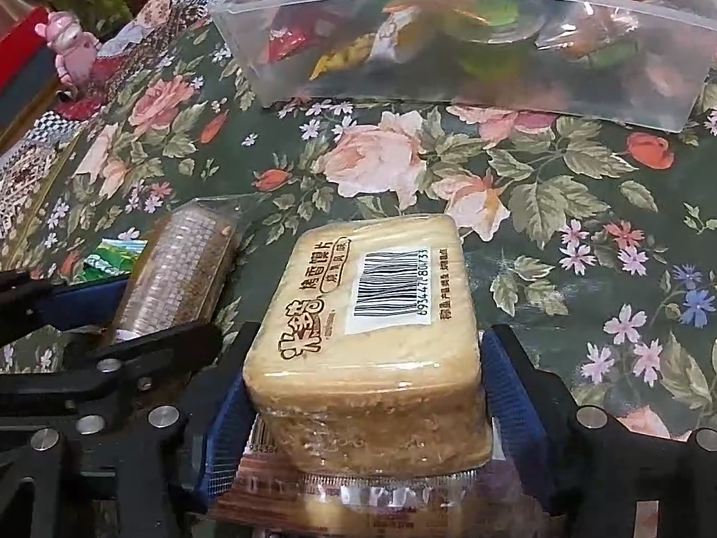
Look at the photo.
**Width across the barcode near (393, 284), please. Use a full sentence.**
From the image, the width of the barcode near (393, 284) is estimated at 1.9 cm.

